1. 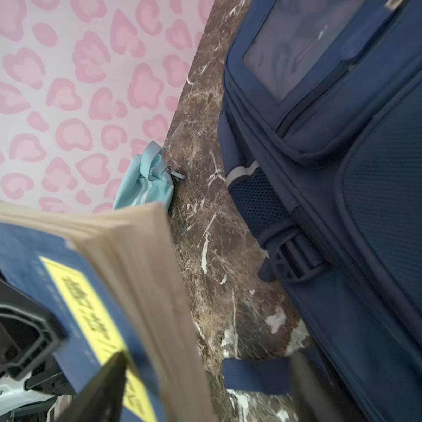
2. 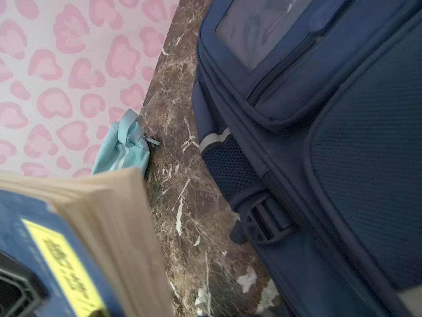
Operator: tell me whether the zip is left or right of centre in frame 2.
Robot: Right.
